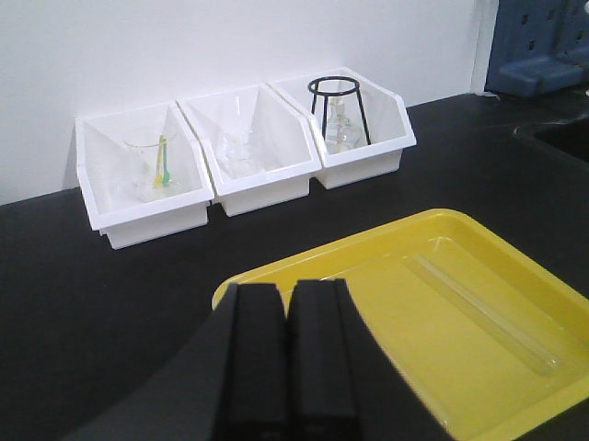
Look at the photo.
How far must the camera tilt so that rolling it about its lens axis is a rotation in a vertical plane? approx. 36 degrees
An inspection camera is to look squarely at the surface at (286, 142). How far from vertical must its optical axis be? approx. 83 degrees
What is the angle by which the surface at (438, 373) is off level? approx. 2 degrees
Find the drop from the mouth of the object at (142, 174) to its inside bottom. approx. 9.7 centimetres
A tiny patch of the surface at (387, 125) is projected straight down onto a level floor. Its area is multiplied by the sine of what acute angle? approx. 4 degrees
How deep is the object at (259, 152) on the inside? approx. 10.5 centimetres
